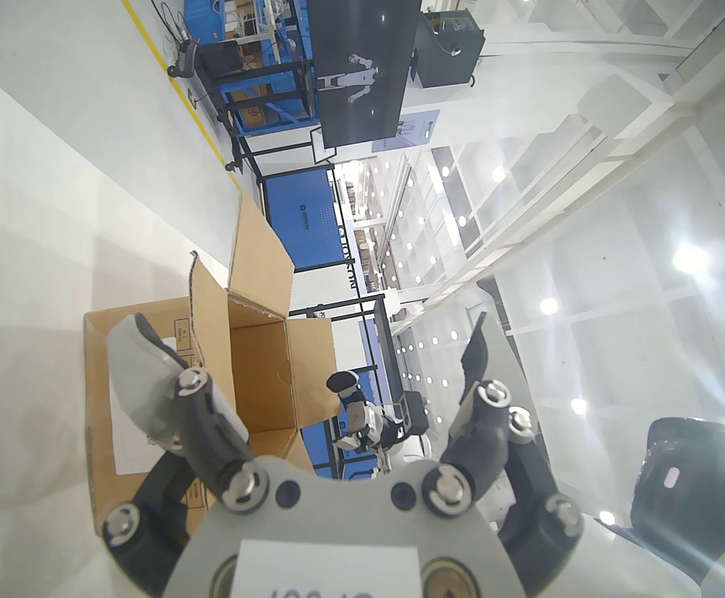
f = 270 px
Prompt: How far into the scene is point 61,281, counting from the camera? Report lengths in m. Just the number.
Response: 0.26

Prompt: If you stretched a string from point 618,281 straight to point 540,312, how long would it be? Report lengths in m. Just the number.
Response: 1.13

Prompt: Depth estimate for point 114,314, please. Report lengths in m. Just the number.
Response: 0.27

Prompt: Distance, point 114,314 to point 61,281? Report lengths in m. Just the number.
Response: 0.06

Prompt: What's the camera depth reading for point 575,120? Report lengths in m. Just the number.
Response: 3.54

